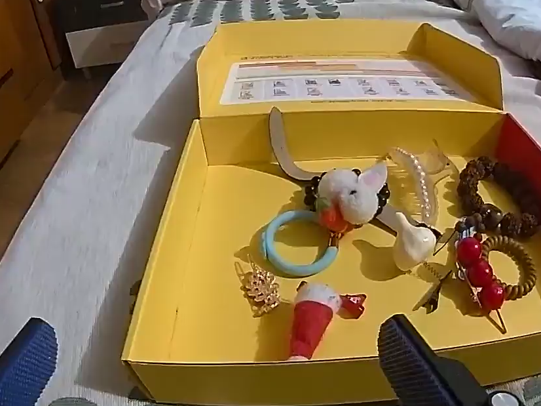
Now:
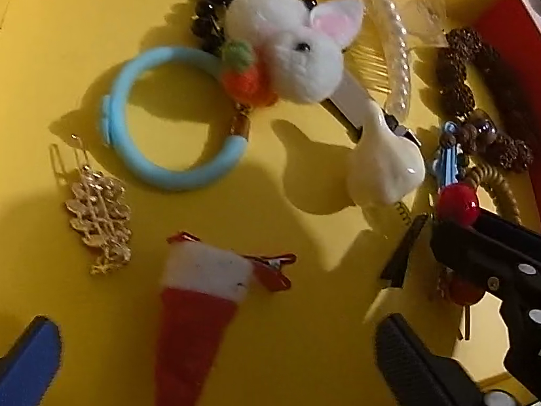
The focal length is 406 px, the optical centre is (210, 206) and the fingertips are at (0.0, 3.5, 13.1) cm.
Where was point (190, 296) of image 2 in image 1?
[307, 303]
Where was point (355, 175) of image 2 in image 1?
[396, 253]
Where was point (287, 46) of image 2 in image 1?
[345, 194]
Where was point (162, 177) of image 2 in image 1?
[295, 269]
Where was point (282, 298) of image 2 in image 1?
[360, 319]
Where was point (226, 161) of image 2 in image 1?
[327, 259]
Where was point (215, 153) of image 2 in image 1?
[321, 256]
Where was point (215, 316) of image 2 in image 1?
[320, 313]
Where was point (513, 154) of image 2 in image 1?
[518, 222]
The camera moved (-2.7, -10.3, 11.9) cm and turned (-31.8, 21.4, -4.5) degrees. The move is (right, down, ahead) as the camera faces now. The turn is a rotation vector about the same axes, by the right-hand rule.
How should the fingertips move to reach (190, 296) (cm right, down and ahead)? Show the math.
Match in image 1: (307, 303)
Lens distortion: small
Corrected for the turn = (307, 303) rotated by (31.8, -21.4, 4.5) degrees = (151, 70)
Shift in y = 70 - 296 = -226 px
Pixels from centre = 70 - 206 = -136 px
Depth = (focal length * move down - pixels from centre * move ahead) / shift = (406 * (-10.3) - (-136) * 11.9) / (-226) = (-4181.8 - (-1618.4)) / (-226) = -2563.4 / (-226) = 11.3 cm
Right of the camera = (x - centre x) * depth / focal length = (190 - 210) * 11.3 / 406 = -0.6 cm
Down from the camera = (y - centre y) * depth / focal length = (296 - 206) * 11.3 / 406 = 2.5 cm
From the fingertips = (right, down, depth) - fingertips = (-0.6, 2.5, 11.3) - (0.0, 3.5, 13.1) = (-0.6, -1.0, -1.8) cm
Between the fingers? maybe
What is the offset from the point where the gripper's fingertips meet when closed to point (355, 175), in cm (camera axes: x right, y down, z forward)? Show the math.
Match in image 1: (396, 253)
Lens distortion: too large to triangulate
Depth by eye ≈ 15.1 cm
Right of the camera ≈ 5.7 cm
Down from the camera ≈ -1.2 cm
From the fingertips = (right, down, depth) - fingertips = (5.7, -1.2, 15.1) - (0.0, 3.5, 13.1) = (5.7, -4.7, 2.0) cm
Between the fingers? no
